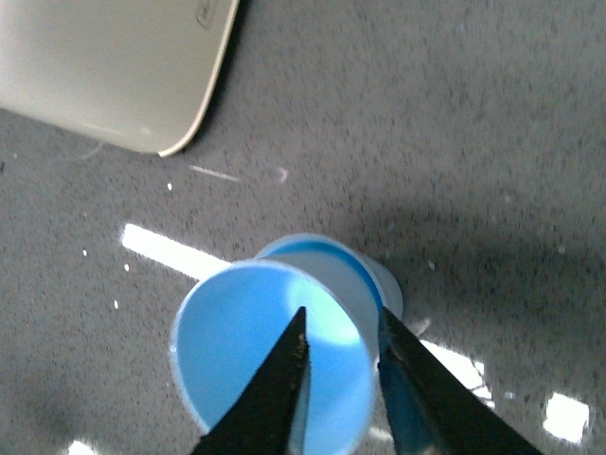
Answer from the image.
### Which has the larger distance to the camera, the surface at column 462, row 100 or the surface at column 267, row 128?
surface at column 267, row 128

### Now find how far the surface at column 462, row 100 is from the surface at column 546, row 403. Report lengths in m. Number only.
0.175

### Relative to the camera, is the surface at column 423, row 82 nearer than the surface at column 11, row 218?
Yes.

